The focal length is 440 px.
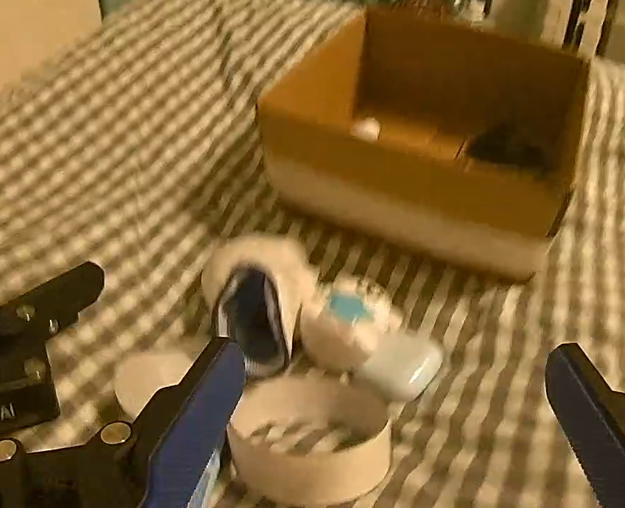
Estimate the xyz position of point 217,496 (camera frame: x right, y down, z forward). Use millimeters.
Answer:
(-56, 129, 206)

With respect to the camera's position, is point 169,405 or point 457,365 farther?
point 457,365

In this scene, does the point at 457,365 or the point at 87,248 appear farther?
the point at 87,248

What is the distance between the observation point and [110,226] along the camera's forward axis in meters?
0.314

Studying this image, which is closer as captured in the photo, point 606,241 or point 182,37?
point 606,241

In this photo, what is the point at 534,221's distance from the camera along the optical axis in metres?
0.243

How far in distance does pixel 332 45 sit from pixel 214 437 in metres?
0.343

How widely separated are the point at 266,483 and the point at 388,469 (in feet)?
0.198

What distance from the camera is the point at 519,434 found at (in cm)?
18.2

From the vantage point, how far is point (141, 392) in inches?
7.88

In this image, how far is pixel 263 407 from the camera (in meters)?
0.248

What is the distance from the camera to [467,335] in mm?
277

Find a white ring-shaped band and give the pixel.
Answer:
(311, 448)

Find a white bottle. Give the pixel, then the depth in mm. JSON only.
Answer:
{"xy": [390, 360], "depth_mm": 264}

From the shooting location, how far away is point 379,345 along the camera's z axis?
254 mm

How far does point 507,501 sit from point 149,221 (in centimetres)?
32.2

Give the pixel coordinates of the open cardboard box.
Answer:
[418, 146]

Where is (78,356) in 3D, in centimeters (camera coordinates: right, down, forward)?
(-14.7, 6.3, 23.8)

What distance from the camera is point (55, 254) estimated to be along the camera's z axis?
0.273m

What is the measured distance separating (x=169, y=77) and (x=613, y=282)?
0.448 metres
